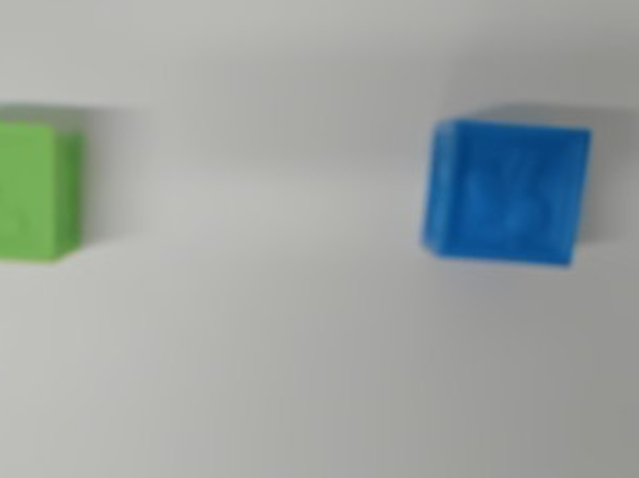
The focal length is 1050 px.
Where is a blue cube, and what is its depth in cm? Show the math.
Position in the image: (506, 181)
Edges: (502, 258), (512, 126)
Apparent size = √((512 − 502)² + (258 − 126)²) = 132 px
Real size ≈ 5.2 cm
Distance from the camera = focal length × real size / apparent size = 1050 × 5.2 / 132 = 41.4 cm
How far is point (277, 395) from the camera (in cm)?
48.4
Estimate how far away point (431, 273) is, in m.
0.474
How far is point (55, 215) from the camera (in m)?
0.426
